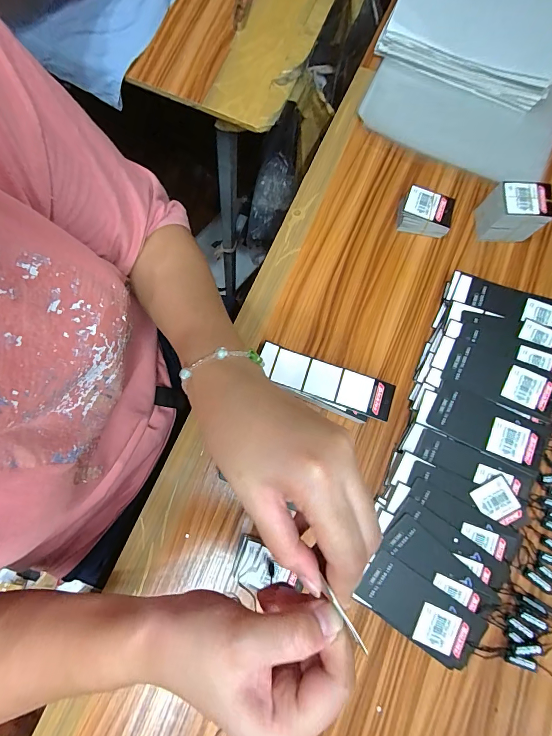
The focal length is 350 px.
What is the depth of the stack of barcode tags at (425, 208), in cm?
39.0
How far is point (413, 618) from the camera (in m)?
0.311
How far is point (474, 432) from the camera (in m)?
0.339
